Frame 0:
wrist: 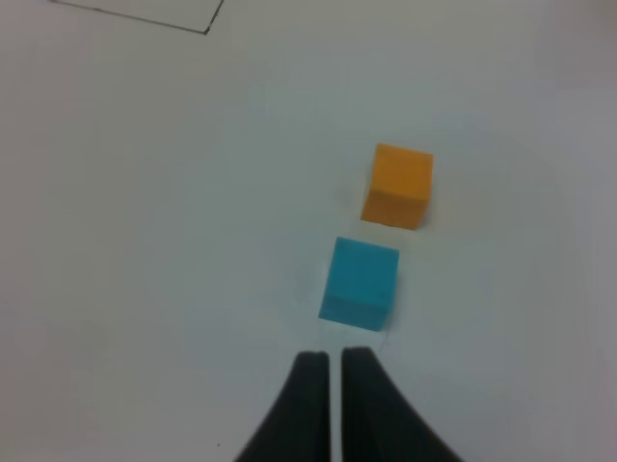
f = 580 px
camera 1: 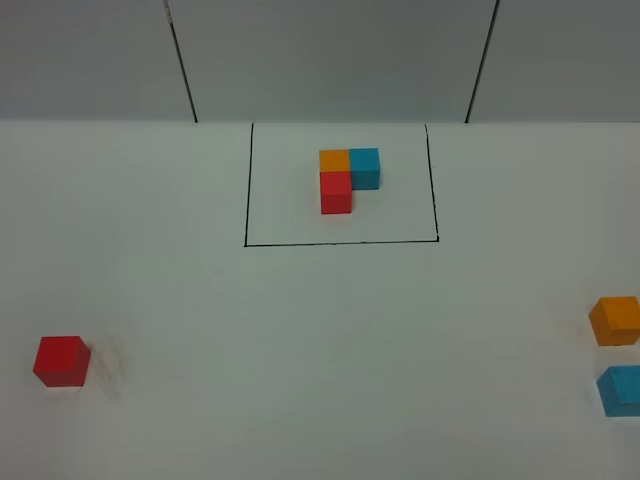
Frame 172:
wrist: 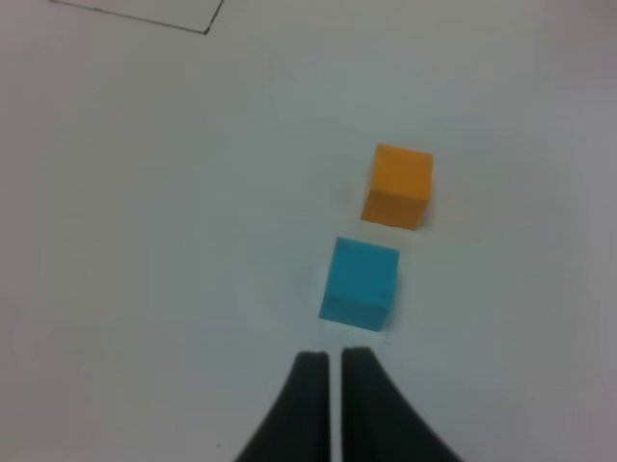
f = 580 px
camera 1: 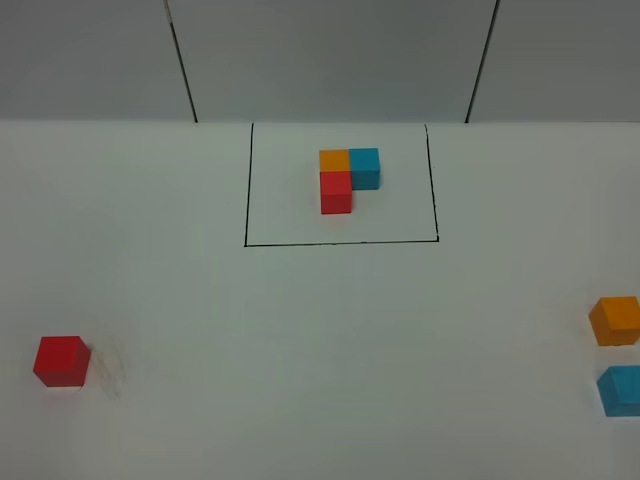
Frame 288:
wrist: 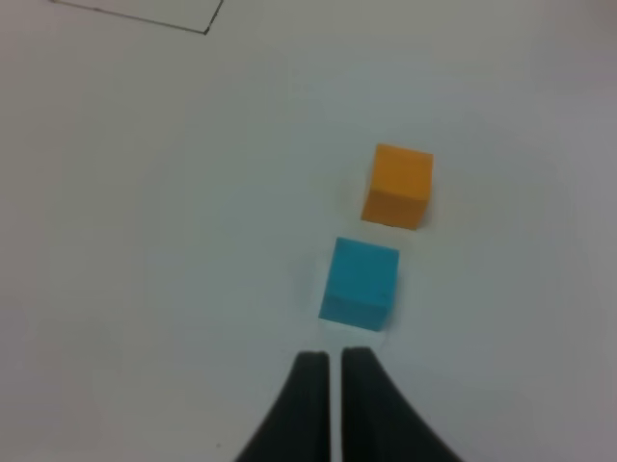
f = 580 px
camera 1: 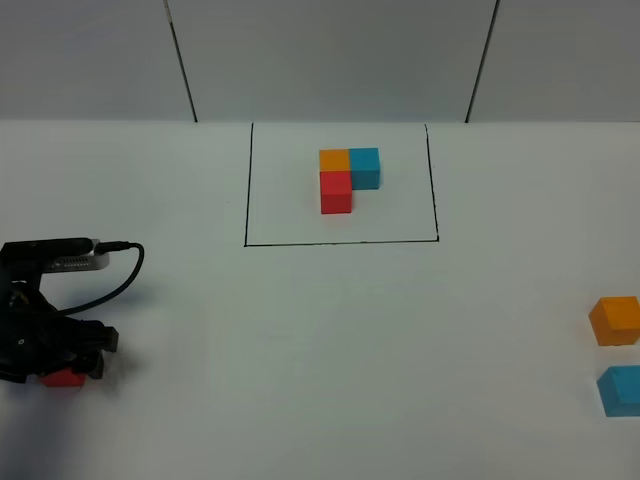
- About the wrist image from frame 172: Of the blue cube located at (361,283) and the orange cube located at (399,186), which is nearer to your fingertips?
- The nearer one: the blue cube.
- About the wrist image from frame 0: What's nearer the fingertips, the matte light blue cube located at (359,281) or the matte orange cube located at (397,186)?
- The answer is the matte light blue cube.
